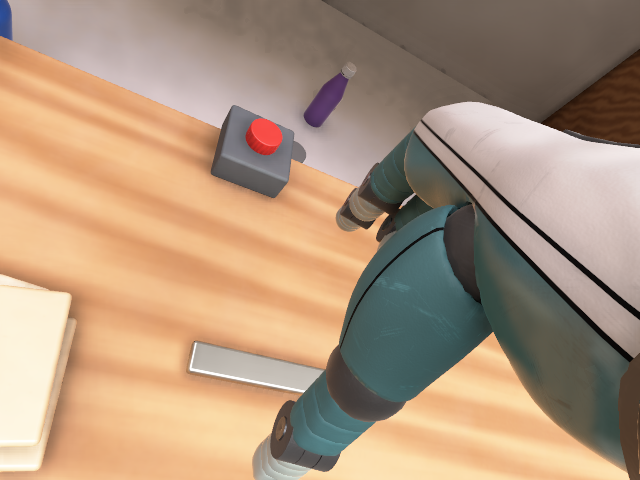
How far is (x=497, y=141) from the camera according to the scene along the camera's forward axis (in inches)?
3.63

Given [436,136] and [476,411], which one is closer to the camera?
[436,136]

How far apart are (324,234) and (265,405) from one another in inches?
6.26

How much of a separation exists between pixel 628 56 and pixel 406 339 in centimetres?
171.4

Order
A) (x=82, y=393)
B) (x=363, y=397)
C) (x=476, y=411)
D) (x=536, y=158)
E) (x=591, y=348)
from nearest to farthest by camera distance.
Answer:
1. (x=591, y=348)
2. (x=536, y=158)
3. (x=363, y=397)
4. (x=82, y=393)
5. (x=476, y=411)

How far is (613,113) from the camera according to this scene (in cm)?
137.6

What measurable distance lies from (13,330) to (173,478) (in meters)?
0.12

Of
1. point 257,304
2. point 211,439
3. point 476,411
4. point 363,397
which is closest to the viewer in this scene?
point 363,397

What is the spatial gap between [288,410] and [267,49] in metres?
1.02

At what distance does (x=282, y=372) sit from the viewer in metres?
0.31

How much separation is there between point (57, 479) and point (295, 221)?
0.24m

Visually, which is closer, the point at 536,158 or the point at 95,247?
the point at 536,158

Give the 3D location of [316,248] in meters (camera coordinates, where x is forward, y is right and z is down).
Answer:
(0.388, -0.003, 0.007)

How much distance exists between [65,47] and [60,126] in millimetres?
549

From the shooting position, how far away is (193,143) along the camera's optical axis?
1.225 feet

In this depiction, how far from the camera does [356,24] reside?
1281 millimetres

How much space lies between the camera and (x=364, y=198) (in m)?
0.18

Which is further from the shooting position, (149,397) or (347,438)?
(149,397)

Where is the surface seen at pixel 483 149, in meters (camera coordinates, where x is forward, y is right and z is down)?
(0.093, 0.034, -0.019)

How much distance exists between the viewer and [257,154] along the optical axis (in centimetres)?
36.3

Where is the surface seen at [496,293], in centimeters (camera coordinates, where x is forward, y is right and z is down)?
(7.3, 2.9, 0.9)

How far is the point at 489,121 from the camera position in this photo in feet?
0.34

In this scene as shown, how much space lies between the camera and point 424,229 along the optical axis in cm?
9.1
